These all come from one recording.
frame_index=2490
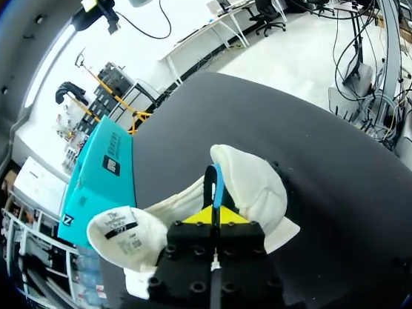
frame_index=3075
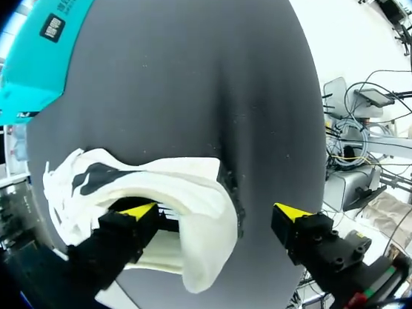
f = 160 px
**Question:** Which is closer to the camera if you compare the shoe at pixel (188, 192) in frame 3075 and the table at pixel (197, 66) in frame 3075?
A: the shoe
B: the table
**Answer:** A

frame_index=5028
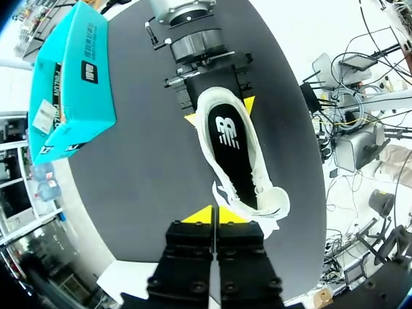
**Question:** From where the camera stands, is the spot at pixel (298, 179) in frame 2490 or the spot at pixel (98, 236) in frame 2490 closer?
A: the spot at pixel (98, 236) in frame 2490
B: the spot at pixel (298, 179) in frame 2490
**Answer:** A

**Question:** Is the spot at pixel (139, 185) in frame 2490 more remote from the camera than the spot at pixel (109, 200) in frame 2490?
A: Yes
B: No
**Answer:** A

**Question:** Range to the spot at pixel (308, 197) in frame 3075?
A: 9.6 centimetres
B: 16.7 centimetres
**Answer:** B

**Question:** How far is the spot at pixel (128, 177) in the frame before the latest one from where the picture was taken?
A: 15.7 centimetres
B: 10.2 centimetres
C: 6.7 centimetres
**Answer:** B

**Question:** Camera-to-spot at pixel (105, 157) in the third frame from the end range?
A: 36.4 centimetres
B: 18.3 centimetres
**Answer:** A

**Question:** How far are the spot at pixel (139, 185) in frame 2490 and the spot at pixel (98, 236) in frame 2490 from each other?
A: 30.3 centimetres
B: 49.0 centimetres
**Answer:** A

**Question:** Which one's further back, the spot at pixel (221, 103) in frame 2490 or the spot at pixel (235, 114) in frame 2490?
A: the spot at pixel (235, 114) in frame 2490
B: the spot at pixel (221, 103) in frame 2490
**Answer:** B

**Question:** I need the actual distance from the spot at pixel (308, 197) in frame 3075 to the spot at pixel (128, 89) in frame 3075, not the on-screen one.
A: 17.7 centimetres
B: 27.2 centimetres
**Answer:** B

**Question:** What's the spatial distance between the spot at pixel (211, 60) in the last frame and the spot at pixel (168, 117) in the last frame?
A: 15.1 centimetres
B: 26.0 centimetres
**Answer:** A

